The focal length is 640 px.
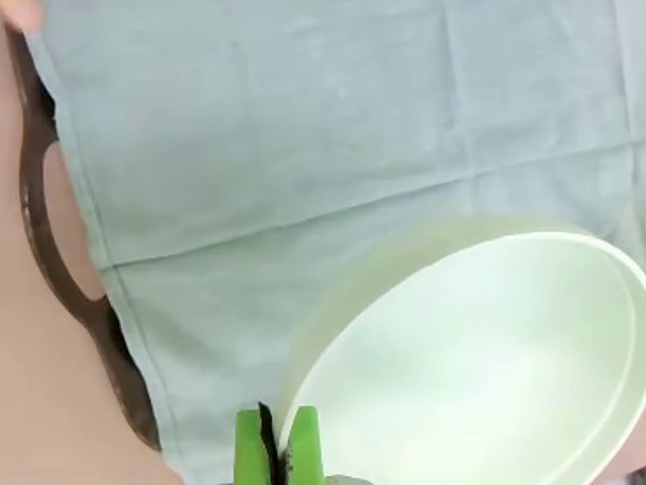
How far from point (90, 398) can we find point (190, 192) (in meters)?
0.14

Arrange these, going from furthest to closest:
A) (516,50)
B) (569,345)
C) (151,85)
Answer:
(516,50) → (151,85) → (569,345)

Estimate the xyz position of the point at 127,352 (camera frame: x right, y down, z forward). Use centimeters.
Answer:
(-10.8, 6.1, 33.6)

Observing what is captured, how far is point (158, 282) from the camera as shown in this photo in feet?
1.10

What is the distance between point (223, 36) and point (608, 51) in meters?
0.22

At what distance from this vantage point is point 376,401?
16.3 cm

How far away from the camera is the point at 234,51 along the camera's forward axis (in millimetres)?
307

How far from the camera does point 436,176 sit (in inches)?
13.57

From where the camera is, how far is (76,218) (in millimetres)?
314

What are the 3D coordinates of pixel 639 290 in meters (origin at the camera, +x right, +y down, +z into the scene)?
(0.076, 0.012, 0.139)

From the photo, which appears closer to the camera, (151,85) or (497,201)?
(151,85)

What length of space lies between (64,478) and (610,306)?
0.35m

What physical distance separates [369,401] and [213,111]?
0.650ft

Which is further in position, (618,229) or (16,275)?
(618,229)

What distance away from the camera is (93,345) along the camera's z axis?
0.35 metres

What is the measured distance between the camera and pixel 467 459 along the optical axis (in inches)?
6.92

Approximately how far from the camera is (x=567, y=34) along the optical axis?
33.4cm

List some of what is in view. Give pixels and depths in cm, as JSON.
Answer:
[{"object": "dark tray", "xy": [39, 218], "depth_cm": 28.9}, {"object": "mat", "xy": [383, 51], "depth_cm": 32.1}, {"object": "bowl", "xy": [490, 369], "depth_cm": 16.6}]
